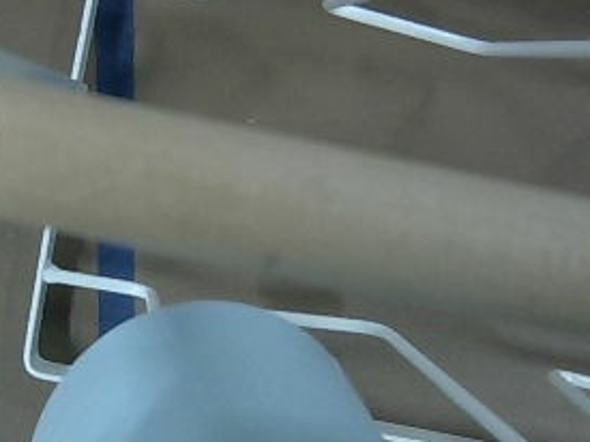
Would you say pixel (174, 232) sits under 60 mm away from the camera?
no
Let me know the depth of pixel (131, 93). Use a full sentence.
The camera is separated from pixel (131, 93) by 261 mm.
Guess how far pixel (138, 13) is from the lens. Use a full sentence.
From where the picture was taken, pixel (138, 13) is about 260 mm away.
